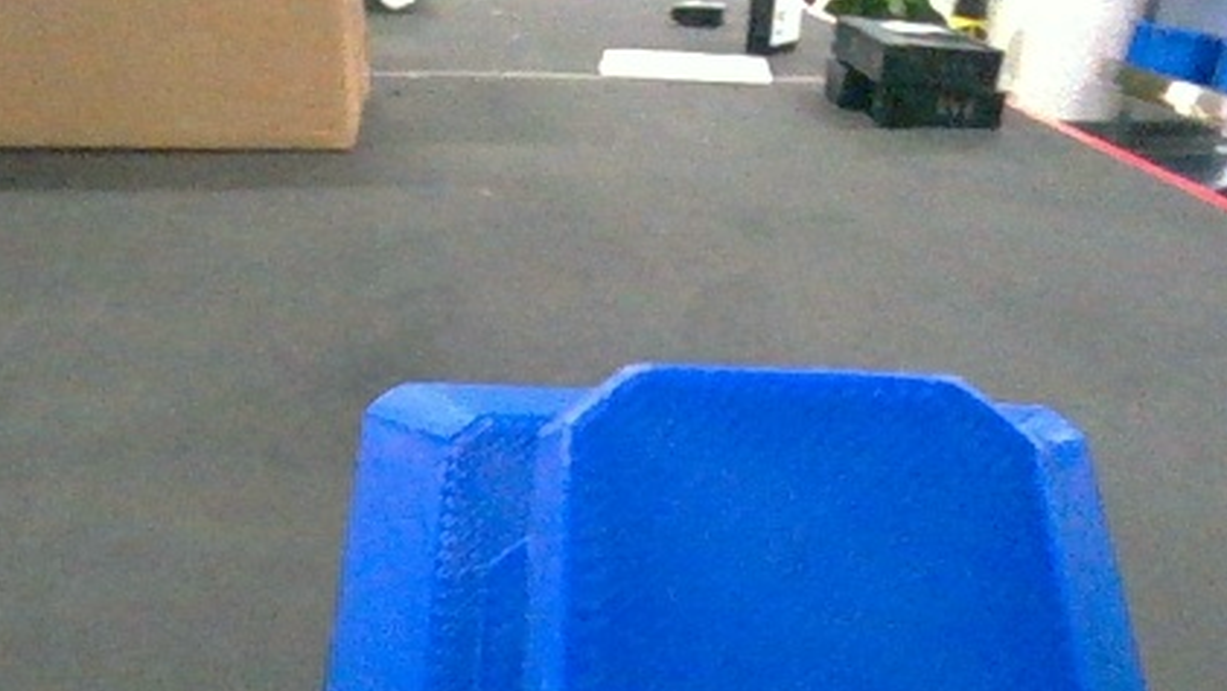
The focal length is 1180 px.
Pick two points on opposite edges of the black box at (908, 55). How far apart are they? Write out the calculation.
True size: about 19.2 cm
Edges: (833, 49), (1002, 63)
Apparent size = sqrt((1002 - 833)^2 + (63 - 49)^2) = 170 px
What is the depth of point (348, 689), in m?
0.066
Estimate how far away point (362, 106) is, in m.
1.243
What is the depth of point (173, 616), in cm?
47.4
